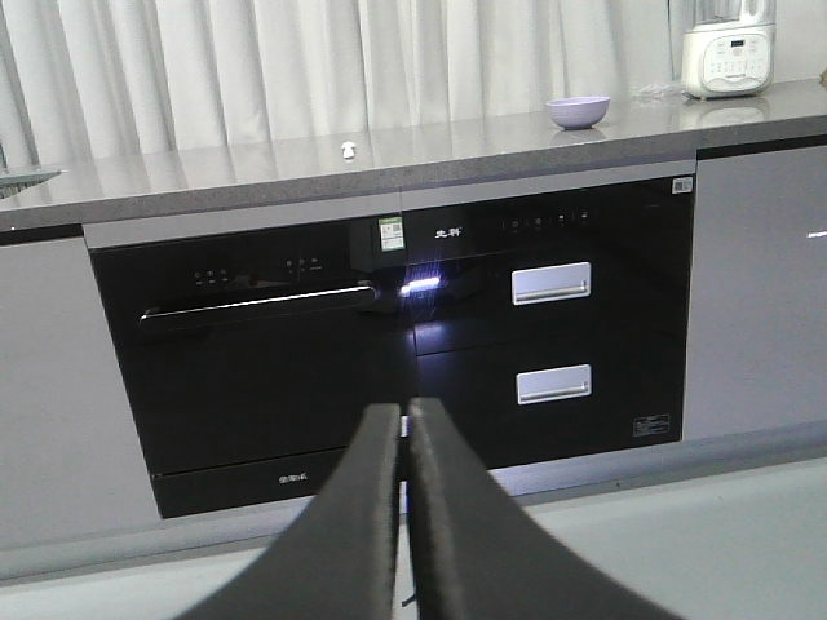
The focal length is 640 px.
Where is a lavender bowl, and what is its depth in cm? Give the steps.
Location: (576, 111)
Opposite edges: (550, 115), (607, 111)
Apparent size = √((607 − 550)² + (115 − 111)²) = 57 px
Physical size ≈ 11.5 cm
Depth = focal length × physical size ÷ apparent size = 640 × 11.5 ÷ 57 = 129.1 cm
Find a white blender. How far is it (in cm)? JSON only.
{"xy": [728, 51], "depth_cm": 155.4}
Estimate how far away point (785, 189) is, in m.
1.297
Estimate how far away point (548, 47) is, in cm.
178.1
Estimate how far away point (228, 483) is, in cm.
138.5
